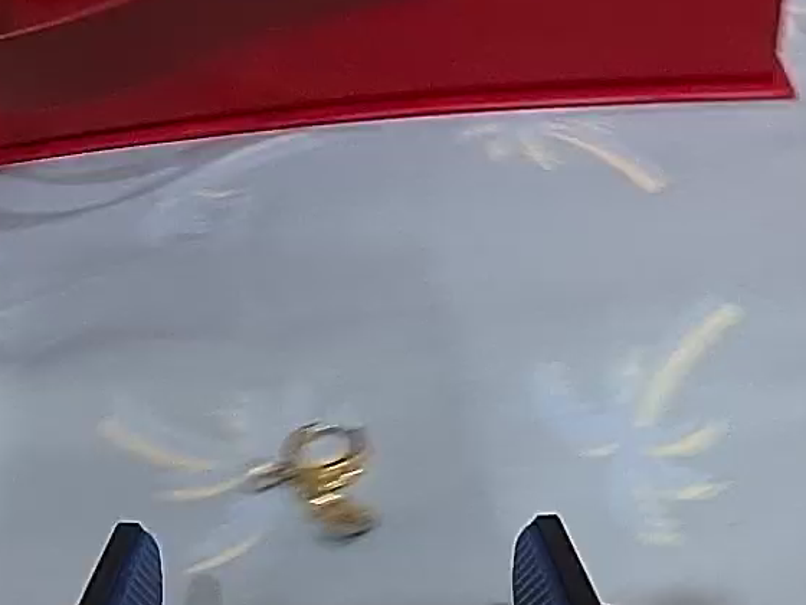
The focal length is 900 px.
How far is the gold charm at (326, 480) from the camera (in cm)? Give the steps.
Actual size ≈ 1.9 cm
Opposite edges: (306, 509), (362, 429)
Size in the image = sqrt((362 - 306)^2 + (509 - 429)^2) = 98 px
Depth = focal length * actual size / size in the image = 900 * 1.9 / 98 = 17.4 cm
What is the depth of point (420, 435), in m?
0.165
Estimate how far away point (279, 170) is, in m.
0.229
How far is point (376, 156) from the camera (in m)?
0.225
